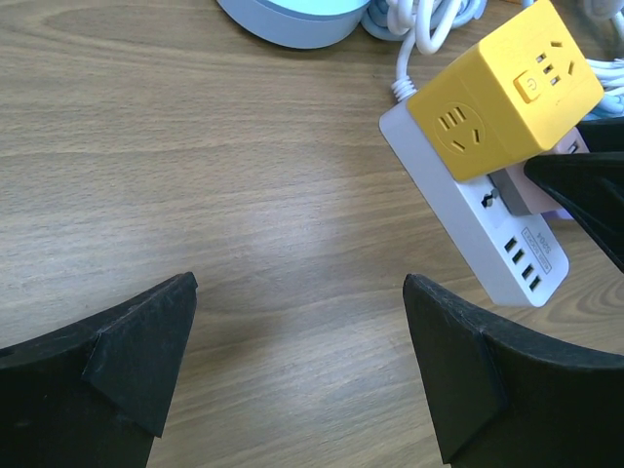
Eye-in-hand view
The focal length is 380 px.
To be level with the yellow cube adapter, the gripper must still advance 3 inches.
With respect to the gripper tips, the lateral displacement of the white socket strip is 5 inches to the right.
The sideways correction needed to align the end effector with the yellow cube adapter is 4 inches to the right.
